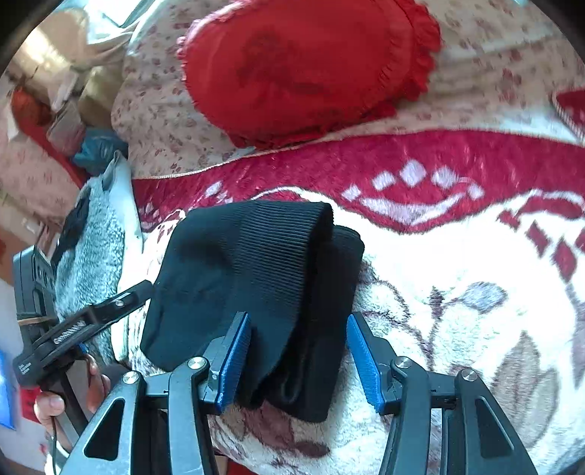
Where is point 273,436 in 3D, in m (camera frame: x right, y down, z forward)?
(-0.015, 0.149, 0.127)

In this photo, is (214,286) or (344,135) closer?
(214,286)

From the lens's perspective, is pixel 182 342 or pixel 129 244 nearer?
pixel 182 342

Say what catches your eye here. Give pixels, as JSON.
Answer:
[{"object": "grey fleecy throw", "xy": [90, 248]}]

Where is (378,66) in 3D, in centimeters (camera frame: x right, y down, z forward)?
(11.2, -23.1, 23.2)

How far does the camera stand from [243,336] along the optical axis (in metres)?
0.10

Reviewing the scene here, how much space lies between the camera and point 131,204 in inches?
17.53

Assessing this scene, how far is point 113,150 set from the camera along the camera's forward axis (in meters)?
0.76

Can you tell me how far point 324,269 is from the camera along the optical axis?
12.9 centimetres

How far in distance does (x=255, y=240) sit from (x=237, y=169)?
234 mm

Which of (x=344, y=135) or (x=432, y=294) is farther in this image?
(x=344, y=135)

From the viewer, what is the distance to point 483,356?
8.4 centimetres

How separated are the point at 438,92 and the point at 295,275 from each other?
374 millimetres

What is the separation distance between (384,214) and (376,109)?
0.22 meters

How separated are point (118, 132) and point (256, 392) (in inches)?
38.55

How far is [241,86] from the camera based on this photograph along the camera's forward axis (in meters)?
0.29

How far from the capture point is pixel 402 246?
5.80 inches

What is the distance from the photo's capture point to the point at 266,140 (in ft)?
1.25
